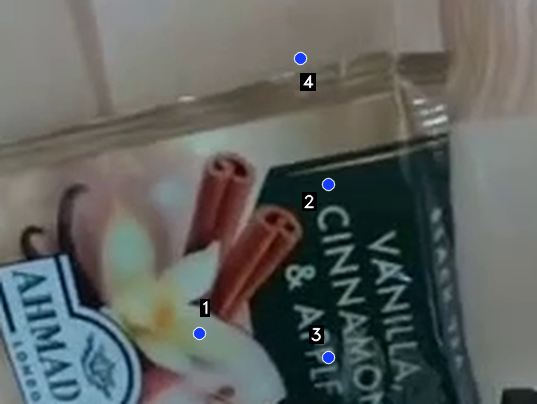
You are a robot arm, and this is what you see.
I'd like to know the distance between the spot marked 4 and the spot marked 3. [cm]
4.0
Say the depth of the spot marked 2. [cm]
10.5
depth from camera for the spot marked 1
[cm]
11.1
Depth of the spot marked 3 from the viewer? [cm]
10.9
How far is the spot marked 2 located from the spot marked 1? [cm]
2.7
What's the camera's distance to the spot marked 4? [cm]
10.8
